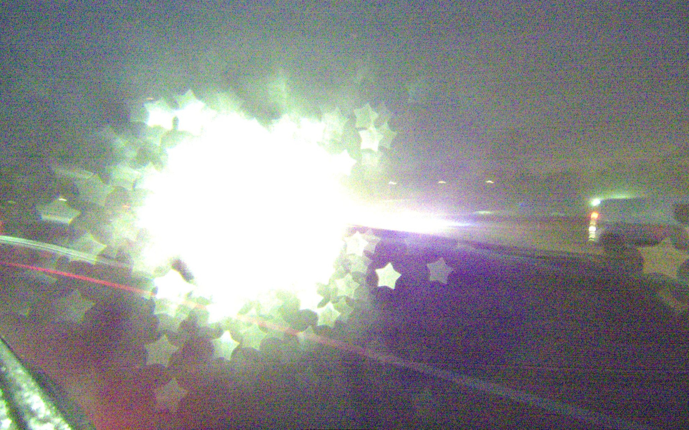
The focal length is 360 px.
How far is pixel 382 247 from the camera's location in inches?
527

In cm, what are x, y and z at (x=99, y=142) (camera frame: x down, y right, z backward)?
(-966, -3351, -5008)

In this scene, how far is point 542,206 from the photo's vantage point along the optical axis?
13447 millimetres

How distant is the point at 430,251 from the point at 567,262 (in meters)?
4.18

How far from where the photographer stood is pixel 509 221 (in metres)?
29.3

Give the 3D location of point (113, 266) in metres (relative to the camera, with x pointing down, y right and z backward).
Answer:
(1.34, -5.92, -9.39)

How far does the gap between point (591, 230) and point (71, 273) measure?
1523 cm

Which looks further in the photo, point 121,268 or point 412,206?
point 412,206

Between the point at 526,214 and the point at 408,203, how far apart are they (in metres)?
36.6

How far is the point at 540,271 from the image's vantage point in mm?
7530

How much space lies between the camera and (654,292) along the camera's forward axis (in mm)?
5661

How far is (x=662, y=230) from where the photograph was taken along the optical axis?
394 inches

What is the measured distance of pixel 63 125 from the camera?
44566 millimetres

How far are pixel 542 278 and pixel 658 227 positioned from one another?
571cm

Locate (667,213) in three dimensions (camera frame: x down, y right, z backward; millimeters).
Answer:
(-12, 9188, -10021)

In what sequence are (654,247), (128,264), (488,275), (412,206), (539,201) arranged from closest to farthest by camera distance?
1. (488,275)
2. (128,264)
3. (654,247)
4. (539,201)
5. (412,206)

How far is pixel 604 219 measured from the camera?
37.5 feet

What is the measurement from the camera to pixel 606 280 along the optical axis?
6.27m

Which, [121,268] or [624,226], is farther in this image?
[624,226]

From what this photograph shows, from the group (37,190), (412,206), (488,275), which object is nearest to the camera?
(488,275)

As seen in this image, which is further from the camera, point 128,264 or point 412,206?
point 412,206

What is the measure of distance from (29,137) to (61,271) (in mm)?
46352

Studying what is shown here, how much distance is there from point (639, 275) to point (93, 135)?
56873 millimetres
